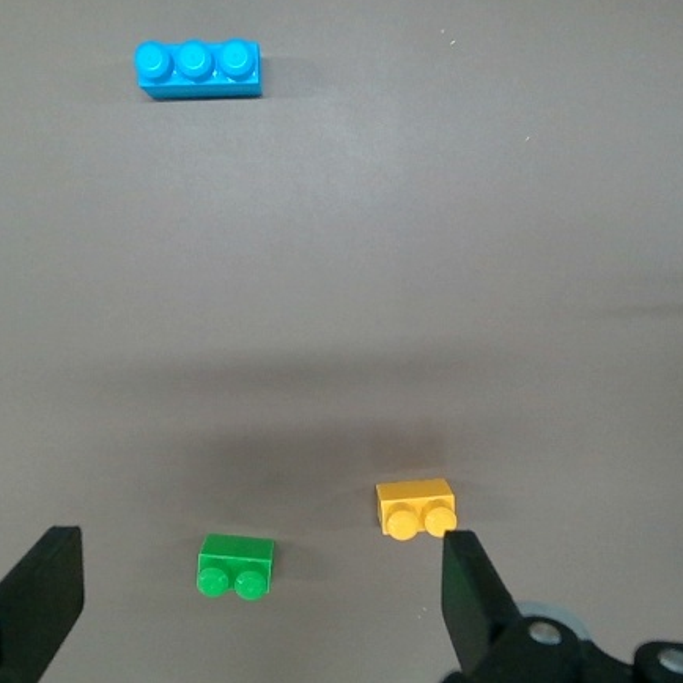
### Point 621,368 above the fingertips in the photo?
yes

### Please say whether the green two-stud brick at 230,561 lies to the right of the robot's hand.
no

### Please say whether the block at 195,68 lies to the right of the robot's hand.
no

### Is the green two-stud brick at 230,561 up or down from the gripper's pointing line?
down

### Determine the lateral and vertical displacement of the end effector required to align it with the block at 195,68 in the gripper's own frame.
left 7.3 centimetres; up 22.1 centimetres

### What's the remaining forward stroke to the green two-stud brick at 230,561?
roughly 34.0 centimetres

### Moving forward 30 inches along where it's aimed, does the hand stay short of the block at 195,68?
no

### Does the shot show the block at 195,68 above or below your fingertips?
above

